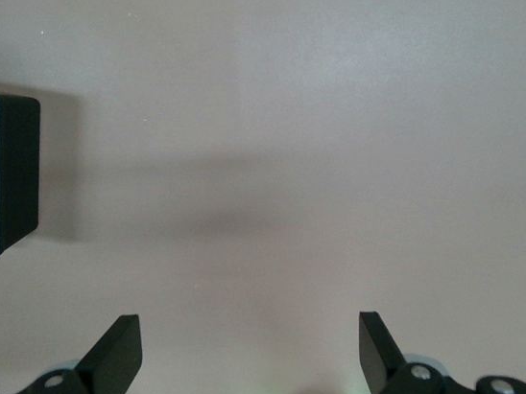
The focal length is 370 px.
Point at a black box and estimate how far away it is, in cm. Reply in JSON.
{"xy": [2, 121], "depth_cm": 49.2}
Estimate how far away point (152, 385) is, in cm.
70.2
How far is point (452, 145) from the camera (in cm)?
56.9
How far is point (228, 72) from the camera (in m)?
0.561
